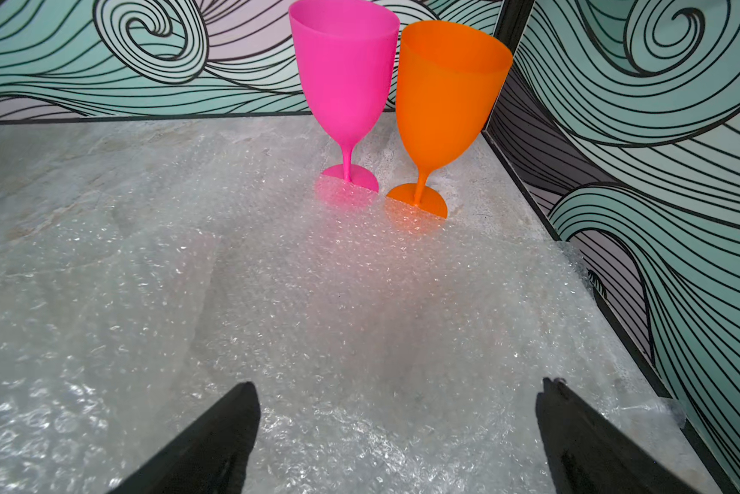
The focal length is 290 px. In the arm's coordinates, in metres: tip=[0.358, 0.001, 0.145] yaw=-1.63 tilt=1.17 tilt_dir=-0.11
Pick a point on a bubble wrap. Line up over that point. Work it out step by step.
Bubble wrap: pixel (397, 326)
Spot straight below the gripper: (366, 450)
Error right in the image ~ 0.022 m
Error up in the image ~ 0.084 m
Image right, in the arm's axes = (cos(yaw), sin(yaw)) = (cos(-1.63), sin(-1.63)) = (-0.059, -0.998)
Image up, in the arm's axes = (-sin(yaw), cos(yaw)) = (0.998, -0.059)
Move = error right * image right + error up * image up = 0.022 * (-0.059, -0.998) + 0.084 * (0.998, -0.059) = (0.083, -0.027) m
Target = tip + move = (0.358, 0.001) + (0.083, -0.027) = (0.441, -0.026) m
Distance to move = sqrt(0.083**2 + (-0.027)**2) = 0.087 m
Lined up before the move (within 0.02 m)? 0.087 >= 0.02, so no
